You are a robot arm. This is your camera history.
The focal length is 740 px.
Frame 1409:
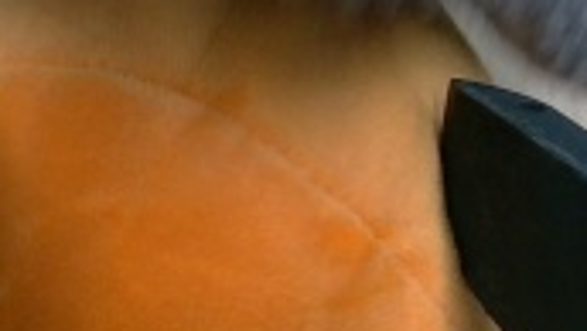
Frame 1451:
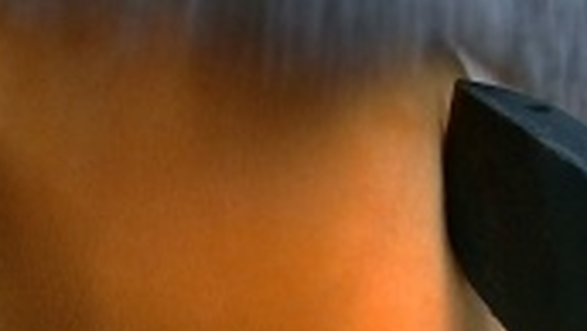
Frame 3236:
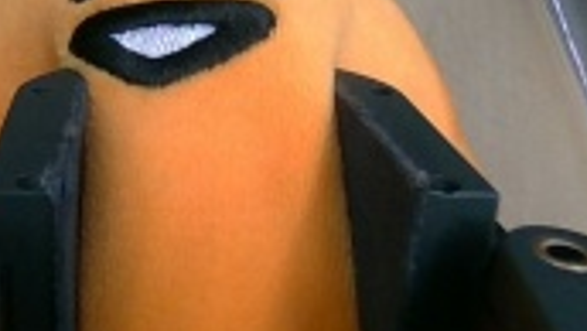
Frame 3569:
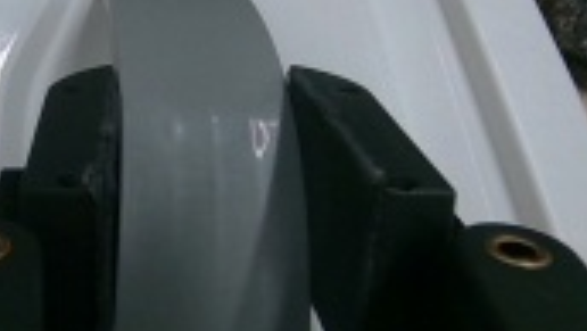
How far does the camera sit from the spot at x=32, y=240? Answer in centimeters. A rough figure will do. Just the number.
7
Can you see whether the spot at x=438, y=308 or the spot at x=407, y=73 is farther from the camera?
spot at x=407, y=73
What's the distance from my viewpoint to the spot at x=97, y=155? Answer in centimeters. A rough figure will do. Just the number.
8
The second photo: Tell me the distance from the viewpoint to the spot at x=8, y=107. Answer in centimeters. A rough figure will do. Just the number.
9
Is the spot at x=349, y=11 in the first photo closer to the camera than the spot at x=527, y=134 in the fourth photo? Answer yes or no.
yes
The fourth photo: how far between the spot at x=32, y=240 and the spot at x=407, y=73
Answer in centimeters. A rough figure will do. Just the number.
10
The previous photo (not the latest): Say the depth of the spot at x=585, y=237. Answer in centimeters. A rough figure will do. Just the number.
8
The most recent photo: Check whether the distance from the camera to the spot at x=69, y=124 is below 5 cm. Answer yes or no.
no
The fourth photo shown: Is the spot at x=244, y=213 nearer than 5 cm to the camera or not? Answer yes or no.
no
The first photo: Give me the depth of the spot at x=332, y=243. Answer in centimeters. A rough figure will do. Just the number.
9
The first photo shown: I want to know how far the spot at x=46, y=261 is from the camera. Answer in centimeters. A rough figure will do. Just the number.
9
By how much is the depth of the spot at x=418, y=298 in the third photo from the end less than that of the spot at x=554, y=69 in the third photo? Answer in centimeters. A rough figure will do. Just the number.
5
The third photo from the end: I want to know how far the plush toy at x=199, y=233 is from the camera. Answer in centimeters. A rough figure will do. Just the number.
8
